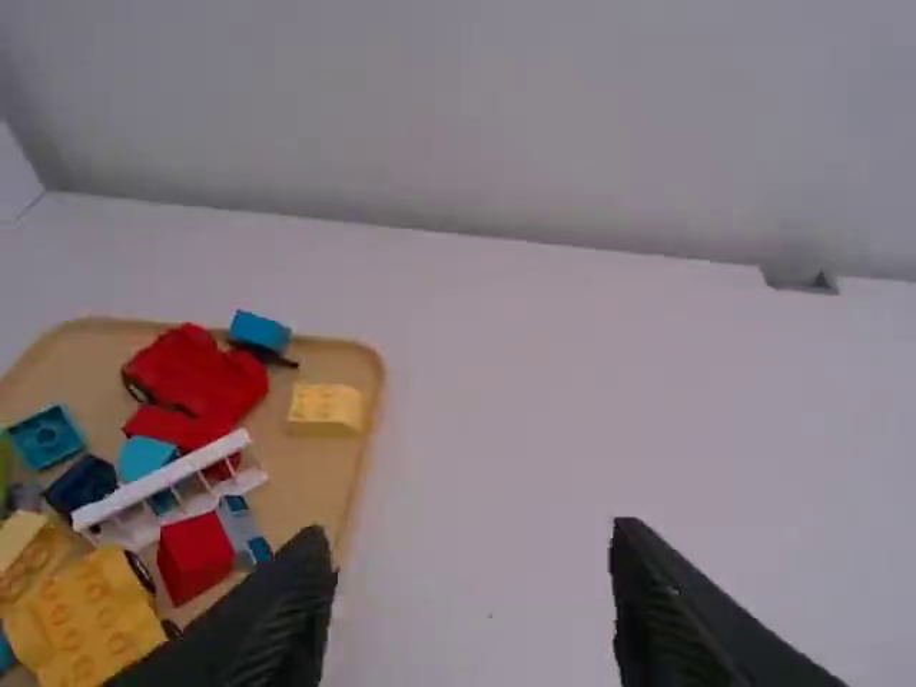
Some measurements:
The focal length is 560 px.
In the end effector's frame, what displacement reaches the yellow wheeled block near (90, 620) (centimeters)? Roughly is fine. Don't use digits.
left: nineteen centimetres, down: seventeen centimetres and forward: twelve centimetres
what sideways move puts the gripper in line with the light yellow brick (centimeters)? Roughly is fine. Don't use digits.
left: ten centimetres
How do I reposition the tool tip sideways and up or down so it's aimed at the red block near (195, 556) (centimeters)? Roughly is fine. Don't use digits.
left: fifteen centimetres and down: sixteen centimetres
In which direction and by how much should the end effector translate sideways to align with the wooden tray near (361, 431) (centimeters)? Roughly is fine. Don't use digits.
left: eight centimetres
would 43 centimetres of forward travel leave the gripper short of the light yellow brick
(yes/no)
no
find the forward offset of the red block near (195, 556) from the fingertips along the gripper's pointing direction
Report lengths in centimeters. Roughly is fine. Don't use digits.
fifteen centimetres
